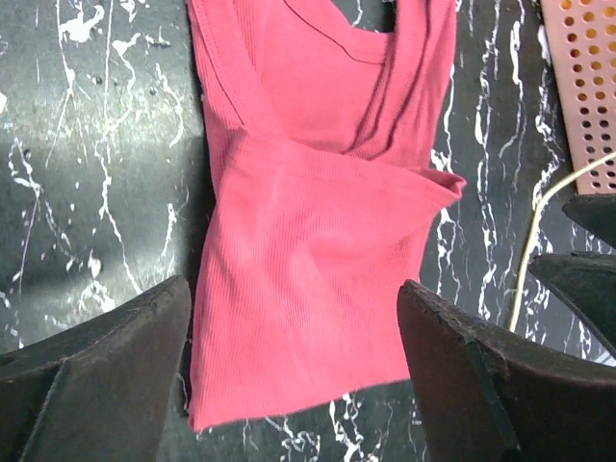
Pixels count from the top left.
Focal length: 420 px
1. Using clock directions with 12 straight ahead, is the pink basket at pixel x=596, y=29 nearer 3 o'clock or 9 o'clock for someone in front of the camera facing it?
9 o'clock.
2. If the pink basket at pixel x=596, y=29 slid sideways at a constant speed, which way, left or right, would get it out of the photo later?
Left.
